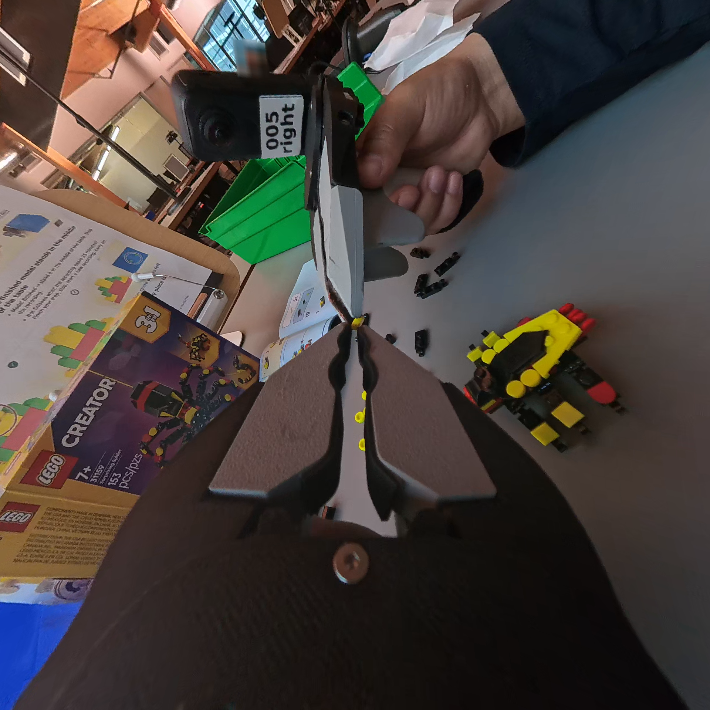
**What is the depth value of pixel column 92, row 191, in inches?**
187.0 in

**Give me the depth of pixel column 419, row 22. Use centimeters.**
38.8 cm

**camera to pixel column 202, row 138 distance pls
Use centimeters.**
18.8 cm

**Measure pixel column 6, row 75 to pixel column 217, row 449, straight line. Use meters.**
6.833 m

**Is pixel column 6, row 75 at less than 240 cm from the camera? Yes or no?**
no

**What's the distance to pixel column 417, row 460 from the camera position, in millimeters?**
71 mm

